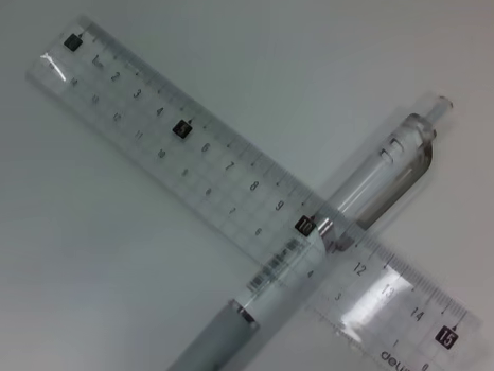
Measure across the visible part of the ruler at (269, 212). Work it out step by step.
Actual size ≈ 16.0 cm
Edges: (58, 37), (456, 367)
Size in pixels = √((456 - 58)² + (367 - 37)²) = 517 px
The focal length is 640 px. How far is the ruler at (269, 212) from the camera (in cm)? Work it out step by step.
Depth = focal length × actual size / size in pixels = 640 × 16.0 / 517 = 19.8 cm
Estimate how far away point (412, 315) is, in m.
0.186
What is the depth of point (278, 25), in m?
0.221
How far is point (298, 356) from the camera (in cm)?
19.7
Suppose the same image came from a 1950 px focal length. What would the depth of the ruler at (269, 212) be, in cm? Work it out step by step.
Depth = focal length × actual size / size in pixels = 1950 × 16.0 / 517 = 60.3 cm
